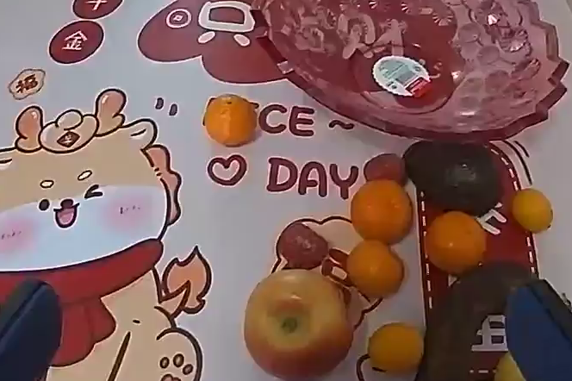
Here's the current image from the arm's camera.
1. Would a hand coming straight in from the left edge of the frame pass the dark avocado's horizontal position before reaching the red apple's?
no
2. Suppose two grippers wait at opposite side edges of the image. Which one, right or left, has the shorter reach to the blackened banana?
right
3. To bring the red apple into the middle of the view after focusing on the dark avocado, should I tell the operator to pan left or right?
left
4. Was the camera aimed too far left to have the blackened banana centred?
yes
